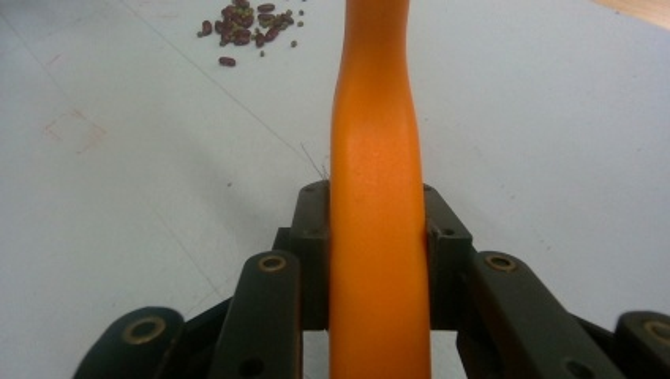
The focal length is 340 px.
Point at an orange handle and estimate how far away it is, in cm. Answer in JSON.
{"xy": [380, 319], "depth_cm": 7.4}
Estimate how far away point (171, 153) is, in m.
0.235
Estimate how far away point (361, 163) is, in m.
0.086
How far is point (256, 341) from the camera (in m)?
0.051
